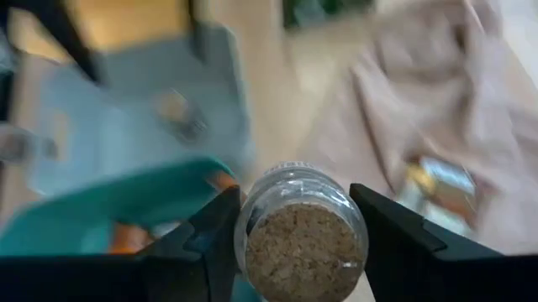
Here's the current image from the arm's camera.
Input: How far forward, along the gripper's axis, is the beige-pink cloth at 421,101 from the tips of the jaws?
(A) 59 mm
(B) 103 mm
(C) 180 mm
(D) 34 mm
Output: C
Input: Please report the left/right offset of the beige-pink cloth at 421,101 from the gripper.
(A) 144 mm left
(B) 144 mm right
Output: B
Input: distance from fingertips to the jar at 301,234?
(A) 107 mm
(B) 39 mm
(C) 64 mm
Output: B
